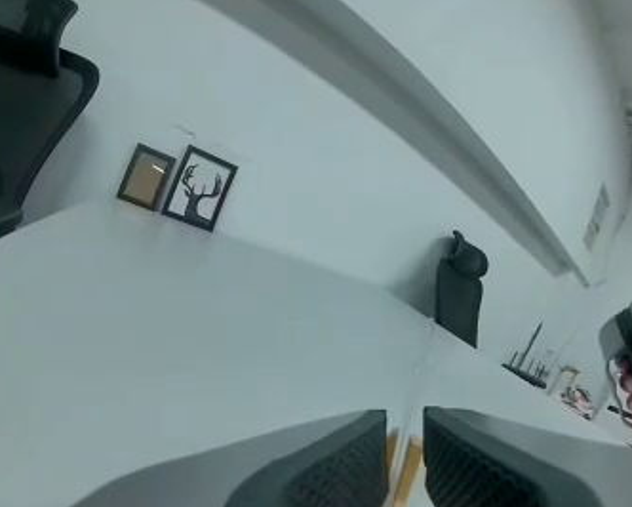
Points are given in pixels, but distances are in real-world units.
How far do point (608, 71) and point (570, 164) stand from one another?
98.3 cm

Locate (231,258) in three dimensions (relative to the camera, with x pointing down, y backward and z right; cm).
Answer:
(0.9, -65.0, -18.6)

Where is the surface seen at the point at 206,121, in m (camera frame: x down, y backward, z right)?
(-0.352, -0.770, -0.306)

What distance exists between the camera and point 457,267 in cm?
109.6

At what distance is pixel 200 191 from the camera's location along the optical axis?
0.80m

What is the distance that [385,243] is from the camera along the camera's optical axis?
105.4 centimetres

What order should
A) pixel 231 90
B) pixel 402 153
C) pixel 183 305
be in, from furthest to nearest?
pixel 402 153 > pixel 231 90 > pixel 183 305

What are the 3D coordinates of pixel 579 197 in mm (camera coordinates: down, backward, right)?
(-416, -1323, 1640)

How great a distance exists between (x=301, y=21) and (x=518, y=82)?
887 mm

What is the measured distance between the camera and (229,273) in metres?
0.54

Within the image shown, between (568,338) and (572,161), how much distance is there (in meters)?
1.82

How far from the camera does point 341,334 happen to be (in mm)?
456

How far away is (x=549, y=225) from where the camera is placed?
48.99 inches

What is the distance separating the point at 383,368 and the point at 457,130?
37.48 inches

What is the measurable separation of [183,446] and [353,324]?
0.40 metres

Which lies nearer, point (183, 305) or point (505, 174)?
point (183, 305)

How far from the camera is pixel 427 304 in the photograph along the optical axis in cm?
120.4

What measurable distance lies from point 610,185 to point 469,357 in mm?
2344

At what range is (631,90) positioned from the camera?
3.987 ft

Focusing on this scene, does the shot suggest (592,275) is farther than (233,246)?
Yes

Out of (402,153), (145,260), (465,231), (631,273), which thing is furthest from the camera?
(631,273)

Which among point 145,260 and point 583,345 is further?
point 583,345

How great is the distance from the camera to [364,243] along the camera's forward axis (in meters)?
1.03
